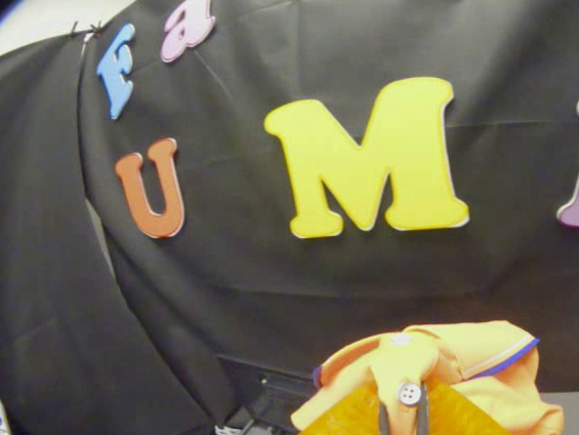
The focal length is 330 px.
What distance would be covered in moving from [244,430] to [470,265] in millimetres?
606

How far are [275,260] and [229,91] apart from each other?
0.447 m

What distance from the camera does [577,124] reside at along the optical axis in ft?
1.206

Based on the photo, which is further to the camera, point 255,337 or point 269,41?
point 255,337

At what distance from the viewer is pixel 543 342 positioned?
51.3 cm

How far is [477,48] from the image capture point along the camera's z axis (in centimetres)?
41.7

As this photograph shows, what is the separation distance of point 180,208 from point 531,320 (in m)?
0.907

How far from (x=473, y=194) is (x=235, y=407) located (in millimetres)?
1253

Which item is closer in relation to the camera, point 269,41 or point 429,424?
point 429,424

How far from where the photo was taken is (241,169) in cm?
72.4

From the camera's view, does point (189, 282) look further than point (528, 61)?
Yes

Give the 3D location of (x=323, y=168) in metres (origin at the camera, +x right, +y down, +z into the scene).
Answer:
(0.061, -0.105, 0.621)

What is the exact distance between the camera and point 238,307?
893 millimetres

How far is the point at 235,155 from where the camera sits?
720mm

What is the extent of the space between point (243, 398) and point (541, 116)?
2.558 ft

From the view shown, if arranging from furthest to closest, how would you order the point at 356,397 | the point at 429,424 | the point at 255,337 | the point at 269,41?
the point at 255,337, the point at 269,41, the point at 356,397, the point at 429,424

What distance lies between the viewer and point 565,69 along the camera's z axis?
34.7cm

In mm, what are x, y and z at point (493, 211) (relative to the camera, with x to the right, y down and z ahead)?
(347, -17, 493)

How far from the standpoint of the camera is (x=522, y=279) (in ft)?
1.655

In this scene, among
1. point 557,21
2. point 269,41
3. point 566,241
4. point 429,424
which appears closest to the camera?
point 429,424

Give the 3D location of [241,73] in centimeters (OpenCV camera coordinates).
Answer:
(-13.2, -35.2, 65.2)

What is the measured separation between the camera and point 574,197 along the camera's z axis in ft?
1.330

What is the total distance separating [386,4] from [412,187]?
40.8 cm
